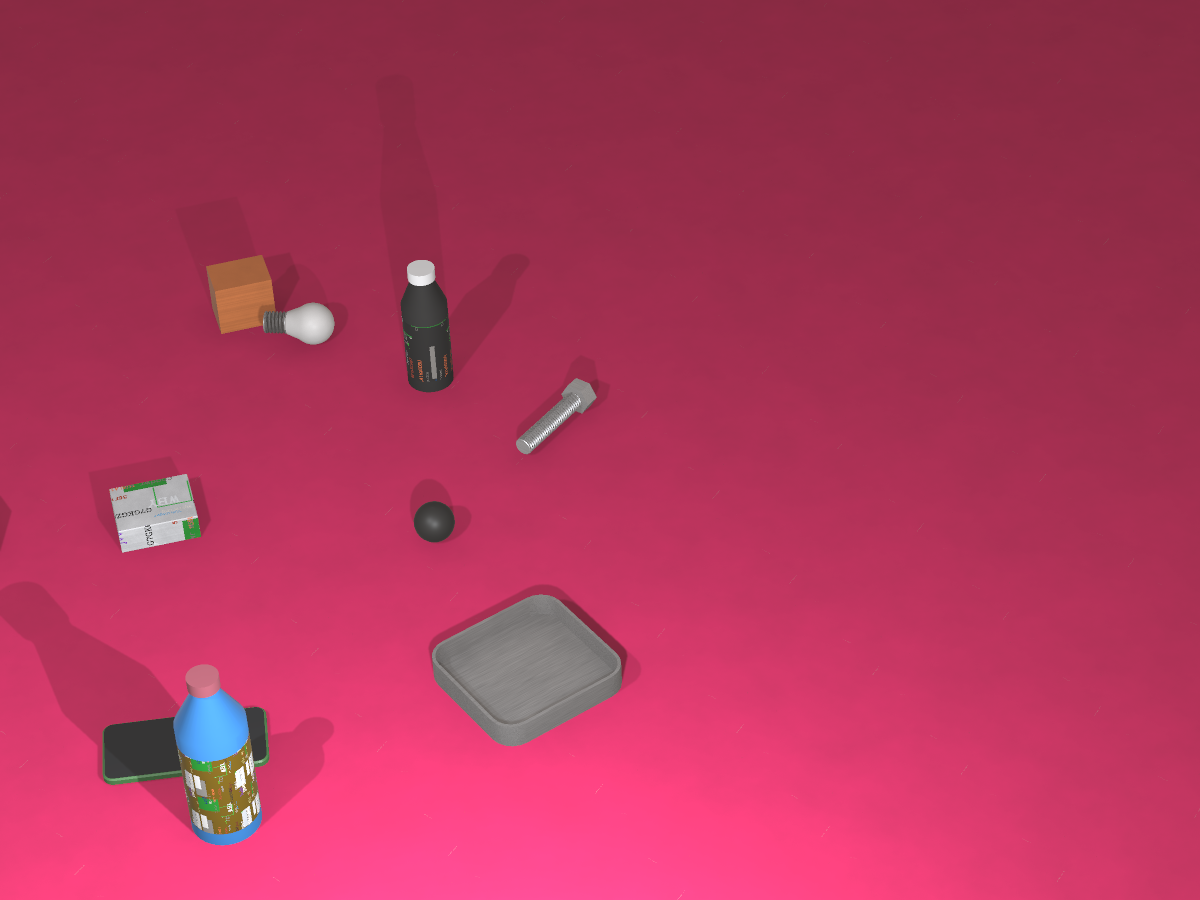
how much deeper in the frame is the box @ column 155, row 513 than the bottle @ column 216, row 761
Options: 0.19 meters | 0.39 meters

0.39 meters

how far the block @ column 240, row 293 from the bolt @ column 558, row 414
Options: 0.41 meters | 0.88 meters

0.41 meters

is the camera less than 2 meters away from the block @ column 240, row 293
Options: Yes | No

No

